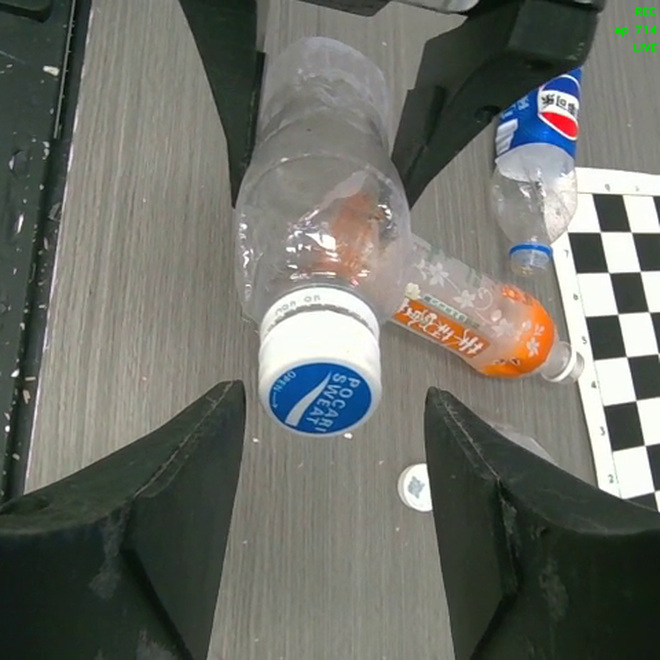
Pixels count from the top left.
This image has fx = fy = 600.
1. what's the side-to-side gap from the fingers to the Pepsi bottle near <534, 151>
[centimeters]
right 14.5
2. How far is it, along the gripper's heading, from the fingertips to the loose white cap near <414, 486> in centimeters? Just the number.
9.3
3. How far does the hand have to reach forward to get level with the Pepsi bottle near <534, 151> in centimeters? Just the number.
30.5
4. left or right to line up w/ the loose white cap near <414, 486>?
right
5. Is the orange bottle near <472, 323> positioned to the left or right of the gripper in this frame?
right
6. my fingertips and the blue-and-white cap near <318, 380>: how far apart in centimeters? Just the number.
1.3
